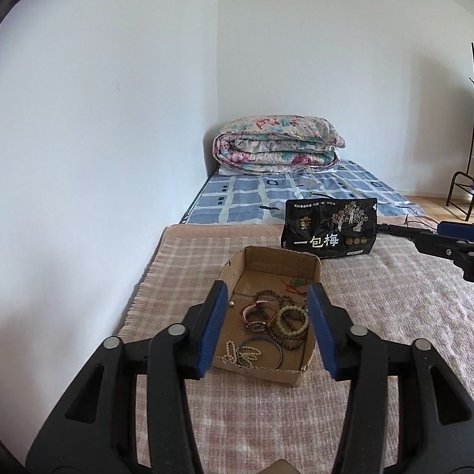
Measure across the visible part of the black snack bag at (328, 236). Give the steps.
Physical span ≈ 14.7 cm
Endpoints: (328, 258), (330, 197)
Span in pixels = √((330 - 328)² + (258 - 197)²) = 61 px
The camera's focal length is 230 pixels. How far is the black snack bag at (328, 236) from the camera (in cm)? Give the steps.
Distance = focal length · physical span / span in pixels = 230 · 14.7 / 61 = 55.4 cm
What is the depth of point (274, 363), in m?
0.300
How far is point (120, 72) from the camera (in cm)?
31.4
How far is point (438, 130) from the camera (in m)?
1.526
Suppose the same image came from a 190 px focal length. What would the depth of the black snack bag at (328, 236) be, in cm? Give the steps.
Distance = focal length · physical span / span in pixels = 190 · 14.7 / 61 = 45.8 cm
